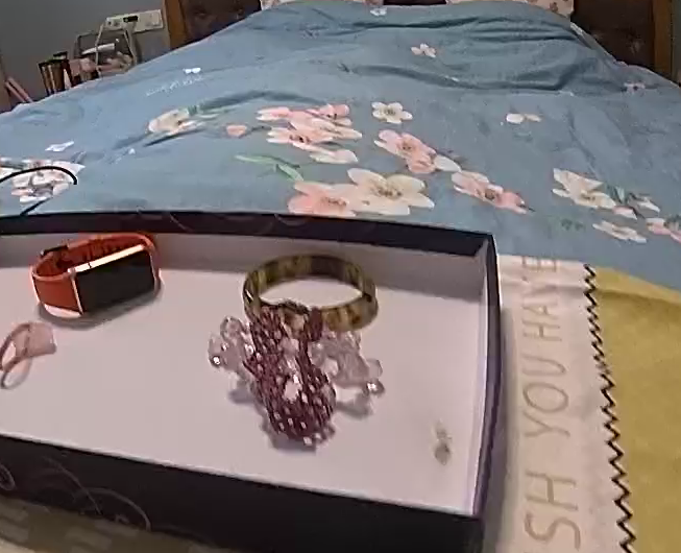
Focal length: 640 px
Question: Am I right that pixel (237, 53) is closer to the camera than pixel (176, 306), or not? Format: JSON
Answer: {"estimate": false}

Question: Does pixel (38, 298) sit beyond the 72 centimeters mark from the camera? Format: JSON
Answer: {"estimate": false}

Question: Let me know the depth of pixel (495, 17). (in centimetres) Format: JSON
Answer: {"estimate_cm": 179.2}

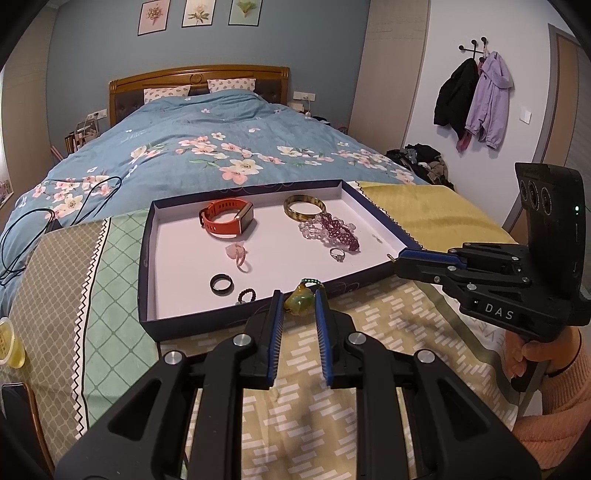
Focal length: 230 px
Question: Am I right that pixel (174, 89) is closer to the camera than pixel (342, 429), or not? Format: JSON
Answer: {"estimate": false}

Question: Does pixel (334, 143) sit beyond the 60 centimeters mark from the camera? Format: JSON
Answer: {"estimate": true}

Question: Let me know the depth of pixel (470, 246). (in centimetres) Format: JSON
Answer: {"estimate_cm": 16.5}

